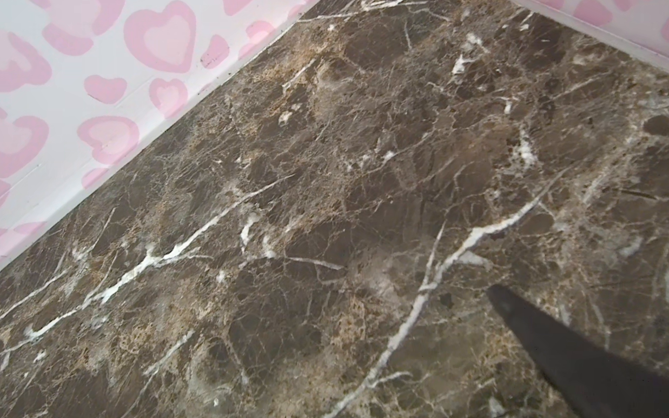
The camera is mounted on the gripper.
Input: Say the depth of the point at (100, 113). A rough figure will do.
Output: approx. 41 cm
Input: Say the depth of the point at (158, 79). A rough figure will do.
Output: approx. 42 cm
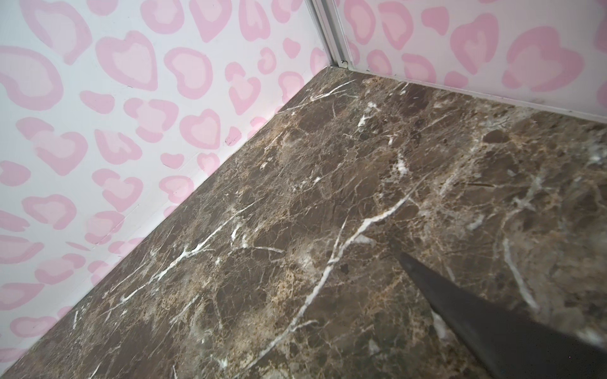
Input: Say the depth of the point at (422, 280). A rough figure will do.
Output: approx. 8 cm
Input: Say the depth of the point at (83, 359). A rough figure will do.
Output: approx. 30 cm
